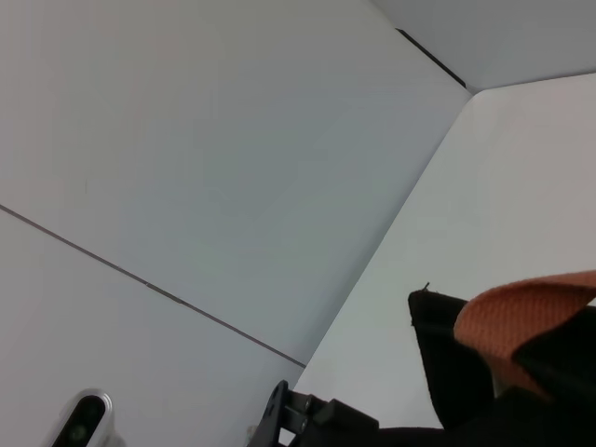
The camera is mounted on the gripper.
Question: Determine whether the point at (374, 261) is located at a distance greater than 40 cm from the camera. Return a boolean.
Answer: true

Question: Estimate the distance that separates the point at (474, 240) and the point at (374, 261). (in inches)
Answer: Approximately 6 in.

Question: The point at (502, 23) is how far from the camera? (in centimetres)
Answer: 56 cm, roughly.

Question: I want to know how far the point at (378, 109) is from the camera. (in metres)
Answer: Looks like 0.67 m.

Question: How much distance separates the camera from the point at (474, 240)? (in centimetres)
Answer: 54 cm from the camera.

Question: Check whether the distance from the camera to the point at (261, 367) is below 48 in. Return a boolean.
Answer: true

